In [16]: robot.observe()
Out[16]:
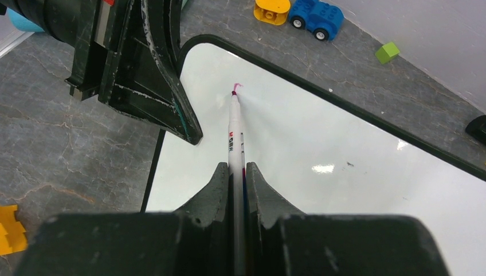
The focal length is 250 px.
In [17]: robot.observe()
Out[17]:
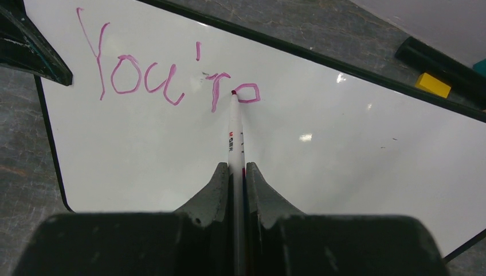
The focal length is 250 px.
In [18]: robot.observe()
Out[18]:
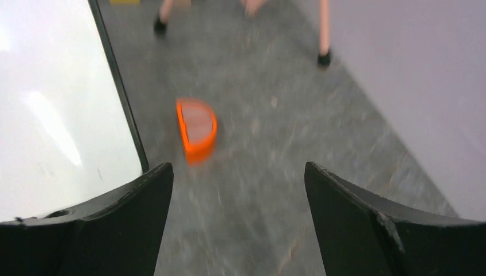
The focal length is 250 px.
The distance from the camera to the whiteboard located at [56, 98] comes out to 18.5 centimetres.
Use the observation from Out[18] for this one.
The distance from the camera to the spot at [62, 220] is 6.4 centimetres.
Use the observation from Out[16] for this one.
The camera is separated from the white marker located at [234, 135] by 16.2 centimetres.
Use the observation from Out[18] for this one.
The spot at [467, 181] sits 28.3 centimetres from the camera.
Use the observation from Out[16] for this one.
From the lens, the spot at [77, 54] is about 17.3 centimetres away.
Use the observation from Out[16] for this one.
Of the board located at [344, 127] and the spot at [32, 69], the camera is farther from the spot at [32, 69].
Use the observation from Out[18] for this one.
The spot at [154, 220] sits 11.6 centimetres from the camera.
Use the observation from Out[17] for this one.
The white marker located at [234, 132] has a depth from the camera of 15.8 centimetres.
